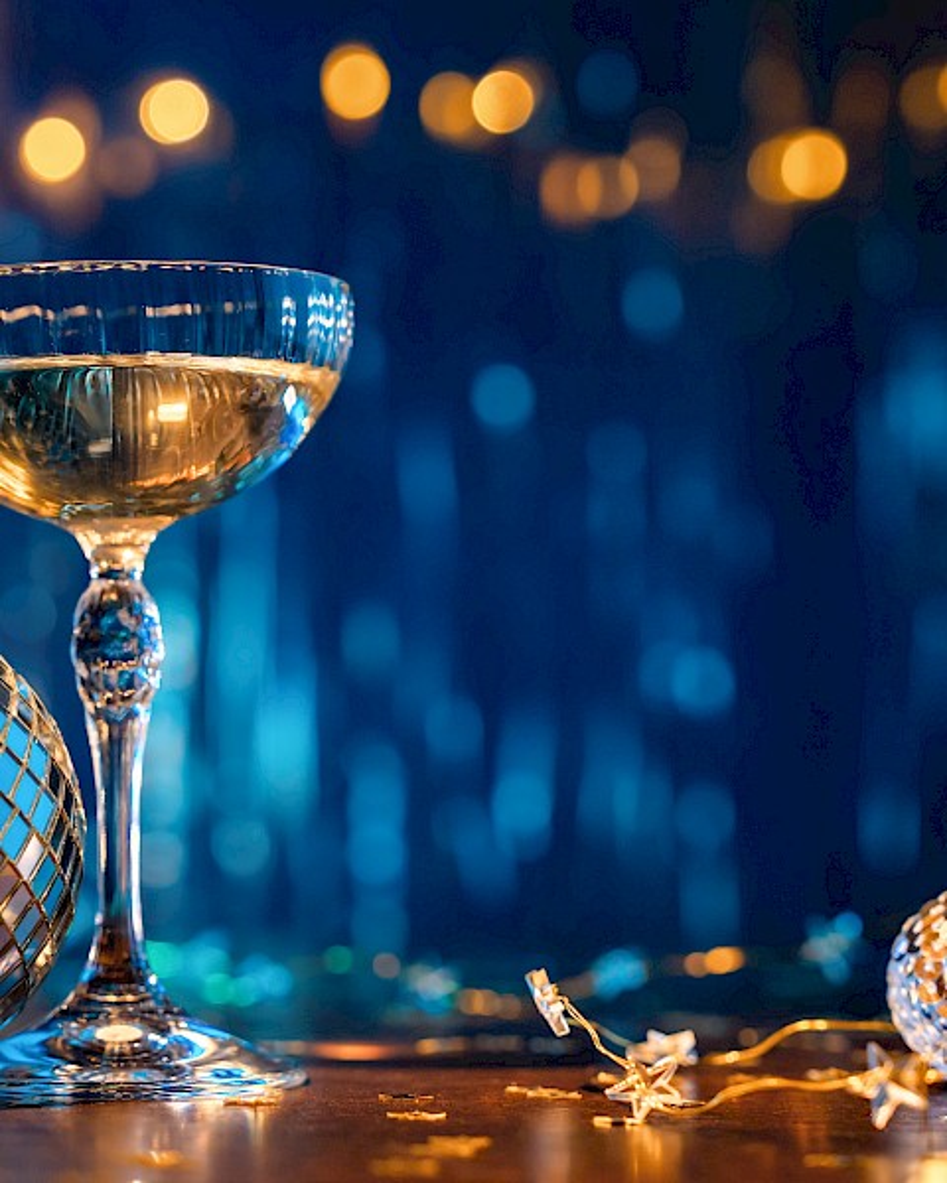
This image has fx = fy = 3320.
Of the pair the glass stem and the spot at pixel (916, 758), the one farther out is the spot at pixel (916, 758).
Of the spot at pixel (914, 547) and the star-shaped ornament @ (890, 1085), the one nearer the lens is the star-shaped ornament @ (890, 1085).
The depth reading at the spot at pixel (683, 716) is 853 millimeters.
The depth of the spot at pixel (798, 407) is 851 millimeters.
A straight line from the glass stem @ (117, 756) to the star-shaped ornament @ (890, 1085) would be 181 millimeters long.
